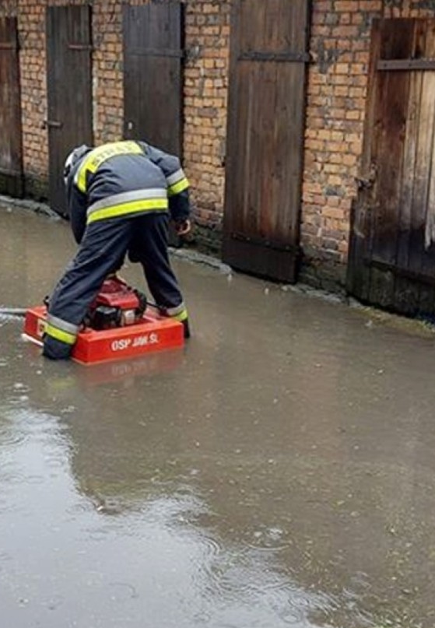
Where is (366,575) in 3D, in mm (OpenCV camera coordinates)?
(577, 1016, 3457)

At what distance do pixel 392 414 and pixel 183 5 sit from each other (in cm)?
489

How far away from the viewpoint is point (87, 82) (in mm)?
9733

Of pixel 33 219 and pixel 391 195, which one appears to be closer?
pixel 391 195

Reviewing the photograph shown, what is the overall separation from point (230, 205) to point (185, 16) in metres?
1.87

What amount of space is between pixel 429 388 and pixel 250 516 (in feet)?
6.55

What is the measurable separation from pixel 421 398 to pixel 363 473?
1.14 meters

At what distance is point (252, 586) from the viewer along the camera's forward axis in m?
3.36

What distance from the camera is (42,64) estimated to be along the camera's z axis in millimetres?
10527

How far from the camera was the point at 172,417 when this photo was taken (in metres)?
4.92

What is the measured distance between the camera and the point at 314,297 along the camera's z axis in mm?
7413

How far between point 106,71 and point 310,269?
11.7ft

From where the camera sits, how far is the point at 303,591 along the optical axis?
11.0 ft

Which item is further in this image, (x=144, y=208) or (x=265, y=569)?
(x=144, y=208)

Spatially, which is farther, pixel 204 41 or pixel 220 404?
pixel 204 41

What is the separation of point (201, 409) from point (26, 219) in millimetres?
6020

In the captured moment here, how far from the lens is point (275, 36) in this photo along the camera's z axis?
7361mm

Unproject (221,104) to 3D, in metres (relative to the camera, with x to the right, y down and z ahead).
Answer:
(0.04, -1.93, 8.09)

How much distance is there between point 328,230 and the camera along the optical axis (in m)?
7.33

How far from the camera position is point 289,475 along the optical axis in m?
4.25

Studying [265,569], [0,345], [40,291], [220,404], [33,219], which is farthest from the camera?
[33,219]

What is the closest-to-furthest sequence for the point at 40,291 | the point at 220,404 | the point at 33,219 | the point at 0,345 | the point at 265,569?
1. the point at 265,569
2. the point at 220,404
3. the point at 0,345
4. the point at 40,291
5. the point at 33,219

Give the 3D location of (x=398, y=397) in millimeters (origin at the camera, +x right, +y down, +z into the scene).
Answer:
(1082, 497, 5307)
